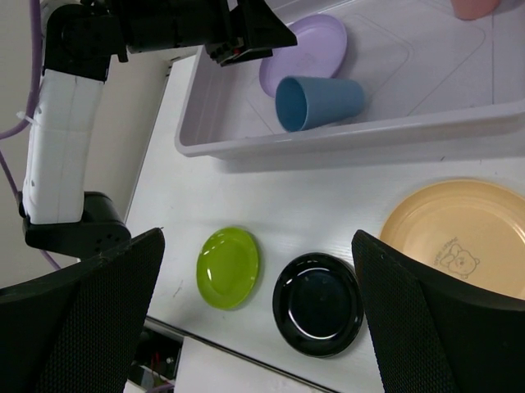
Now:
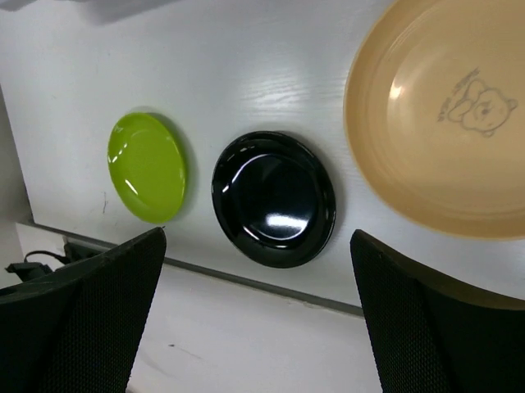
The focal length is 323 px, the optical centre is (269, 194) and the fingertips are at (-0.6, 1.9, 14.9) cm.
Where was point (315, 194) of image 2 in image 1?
[349, 305]
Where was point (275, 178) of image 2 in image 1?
[323, 288]
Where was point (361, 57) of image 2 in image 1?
[390, 219]
